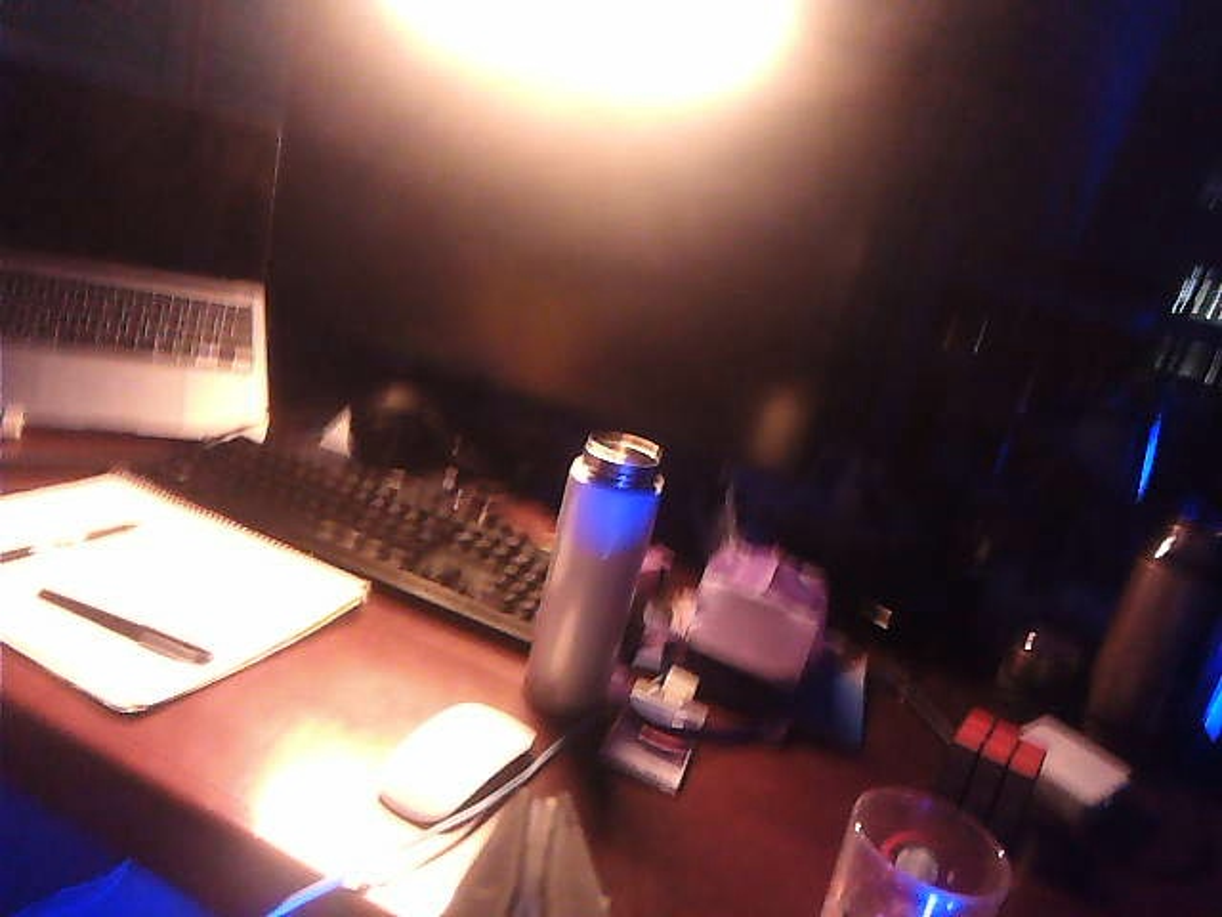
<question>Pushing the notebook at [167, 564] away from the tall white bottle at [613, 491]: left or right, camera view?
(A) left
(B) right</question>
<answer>(A)</answer>
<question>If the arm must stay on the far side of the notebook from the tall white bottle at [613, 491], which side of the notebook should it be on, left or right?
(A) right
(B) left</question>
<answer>(B)</answer>
